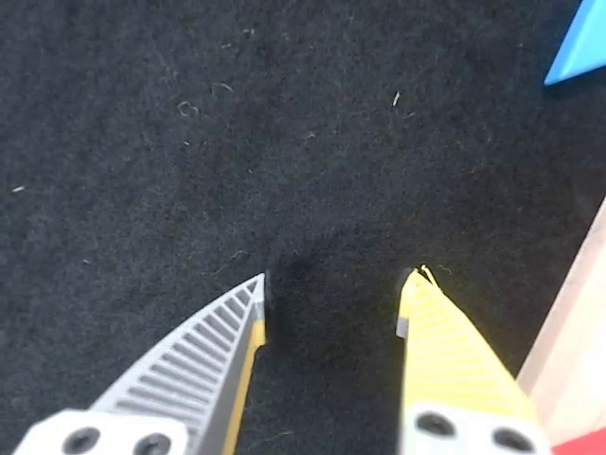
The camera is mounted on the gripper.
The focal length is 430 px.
Checking: how far is the spot at <193, 19> from my camera right now?
Answer: 12.5 centimeters
The spot at <510, 163> from the spot at <193, 19>, distance?
Answer: 10.3 centimeters
Does the spot at <47, 86> sit beyond the 9.2 centimeters mark from the camera?
Answer: Yep
I want to know how far the spot at <50, 276> is from the camera.
Answer: 13.0 centimeters
